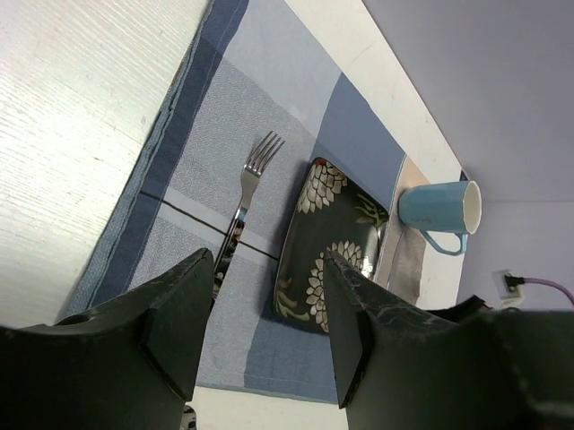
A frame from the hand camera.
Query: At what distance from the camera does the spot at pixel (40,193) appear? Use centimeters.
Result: Its depth is about 24.6 cm.
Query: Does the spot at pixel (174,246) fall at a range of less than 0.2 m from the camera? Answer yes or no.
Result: No
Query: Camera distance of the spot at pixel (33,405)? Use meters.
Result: 0.046 m.
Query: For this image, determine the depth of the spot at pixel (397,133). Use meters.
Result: It's 0.592 m away.
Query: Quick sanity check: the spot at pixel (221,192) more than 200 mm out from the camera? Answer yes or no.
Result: Yes
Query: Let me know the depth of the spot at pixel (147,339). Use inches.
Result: Roughly 3.0 in from the viewpoint.
